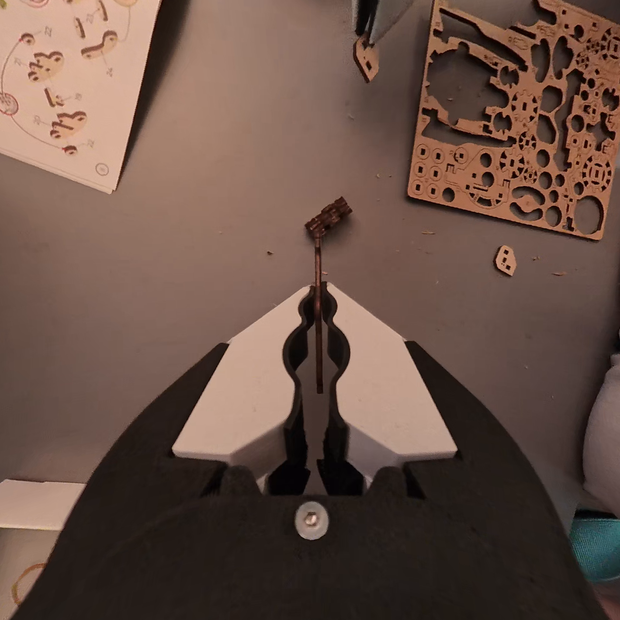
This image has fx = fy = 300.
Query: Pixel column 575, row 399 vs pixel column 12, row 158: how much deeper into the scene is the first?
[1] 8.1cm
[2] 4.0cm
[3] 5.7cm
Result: [1] 8.1cm
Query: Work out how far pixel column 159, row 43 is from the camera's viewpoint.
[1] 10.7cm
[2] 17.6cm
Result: [2] 17.6cm
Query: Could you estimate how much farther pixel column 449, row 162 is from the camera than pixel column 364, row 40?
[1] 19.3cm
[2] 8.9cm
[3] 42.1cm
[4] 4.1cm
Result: [4] 4.1cm
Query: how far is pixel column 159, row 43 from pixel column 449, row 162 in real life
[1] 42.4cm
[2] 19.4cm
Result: [2] 19.4cm
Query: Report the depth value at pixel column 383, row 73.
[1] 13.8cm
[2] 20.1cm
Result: [2] 20.1cm
